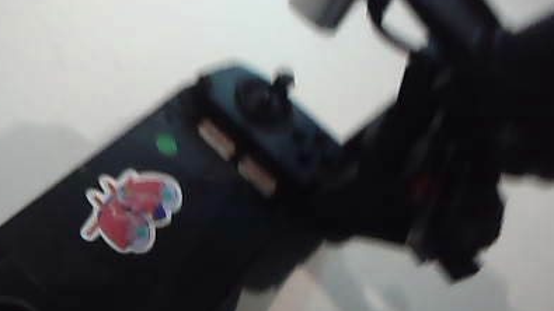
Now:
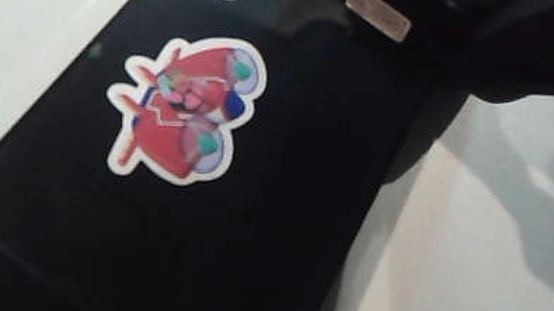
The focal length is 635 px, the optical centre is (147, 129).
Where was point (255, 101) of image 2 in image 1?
[174, 214]
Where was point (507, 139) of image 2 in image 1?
[349, 271]
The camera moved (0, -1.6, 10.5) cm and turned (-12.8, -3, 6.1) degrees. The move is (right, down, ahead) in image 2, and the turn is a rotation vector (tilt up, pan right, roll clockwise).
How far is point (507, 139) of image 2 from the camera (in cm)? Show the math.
In image 1: (349, 271)
Lens distortion: small
Without the rotation = (349, 271) rotated by (12.8, 3, -6.1) degrees = (388, 105)
Parallax in x = 388 − 507 = -119 px
Pixels from centre = 388 − 147 = 241 px
Depth = (focal length × move right − pixels from centre × move ahead) ÷ parallax = (635 × 0 − 241 × 10.5) ÷ (-119) = (0 − 2530.5) ÷ (-119) = -2530.5 ÷ (-119) = 21.3 cm
